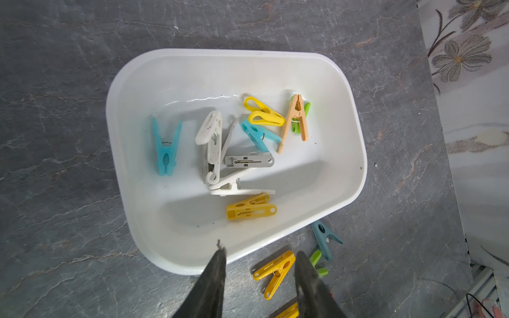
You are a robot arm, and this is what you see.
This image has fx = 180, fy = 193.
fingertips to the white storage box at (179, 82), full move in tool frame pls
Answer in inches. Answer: Shift 3.0in left, 2.8in up and 4.7in forward.
